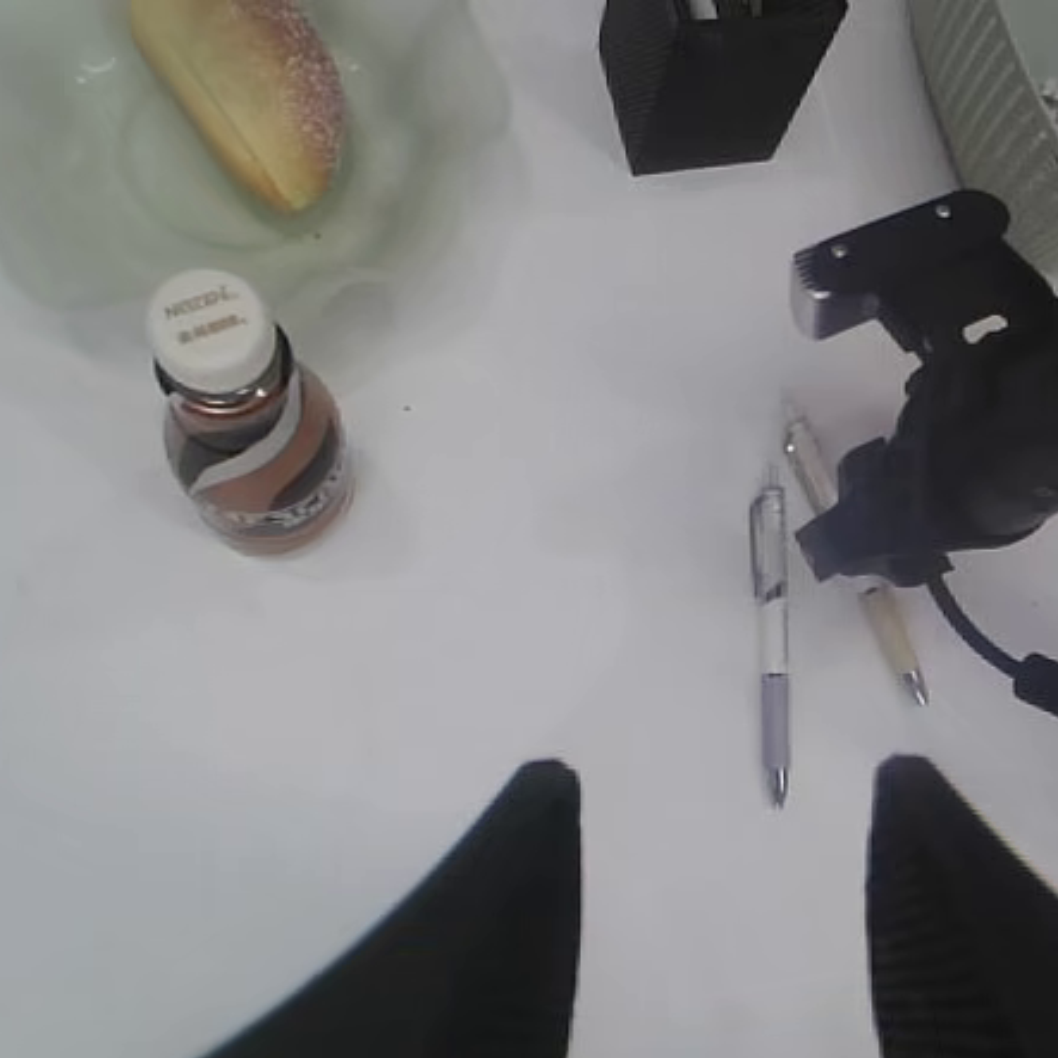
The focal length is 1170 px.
Determine the physical width of the white cap at (213, 340). Report lengths in centimetres.
3.1 cm
What is the depth value of the pen holder at (708, 94) (centimetres)?
49.7 cm
Find the distance between the white cap at (213, 340) and the camera. Report lengths in centimetres.
32.3 cm
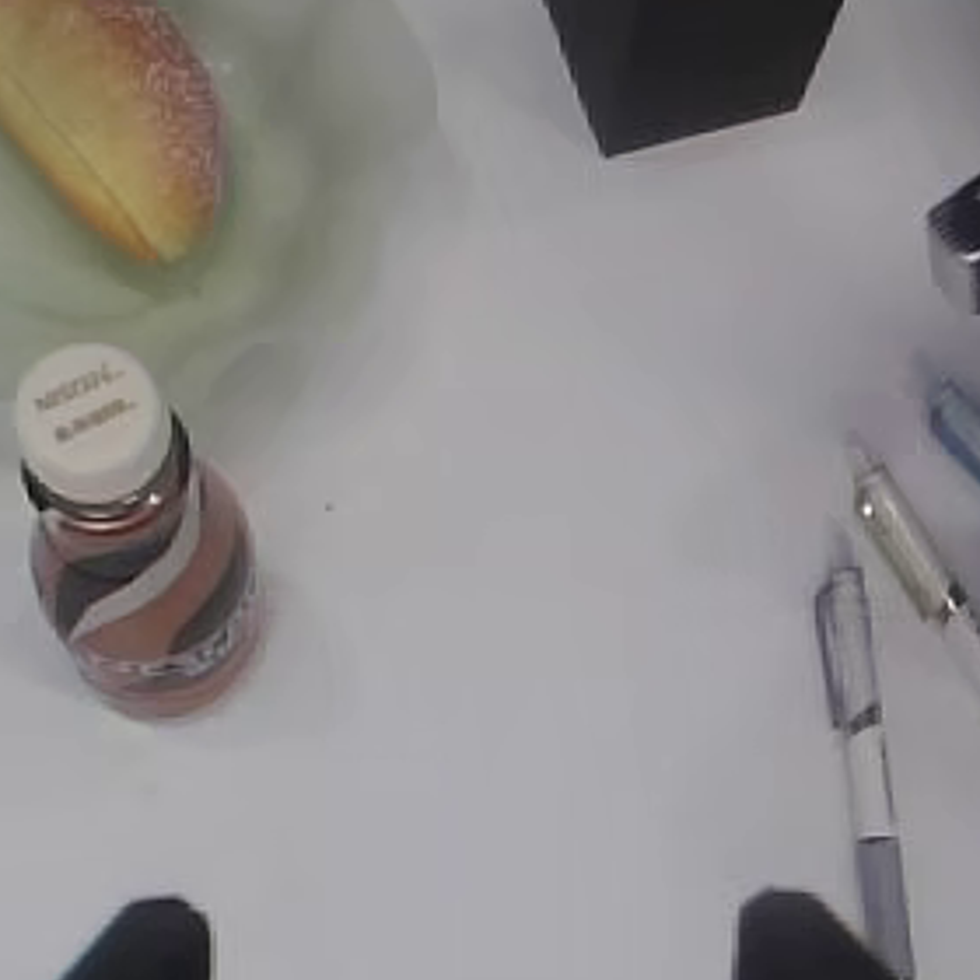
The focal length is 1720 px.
What is the depth value of the white cap at (92, 411) (centimetres)?
36.5 cm
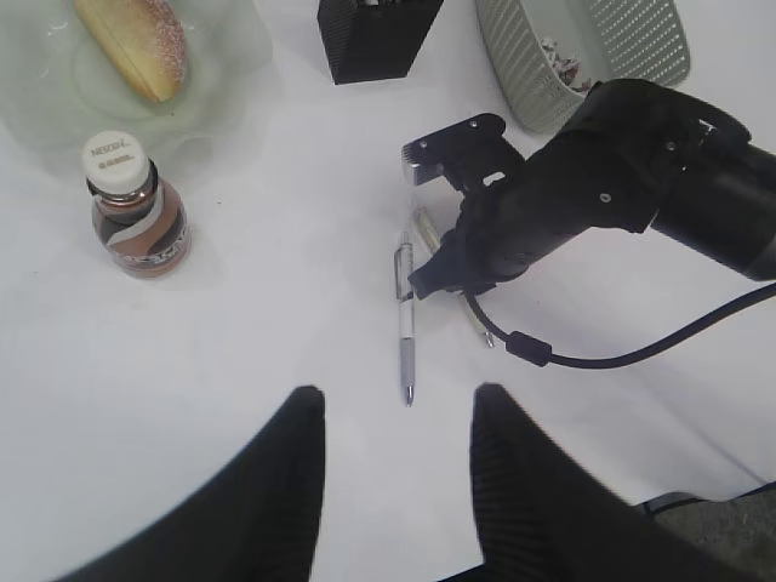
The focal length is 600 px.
What is the depth value of the white cap at (117, 164) (centimetres)?
31.9 cm
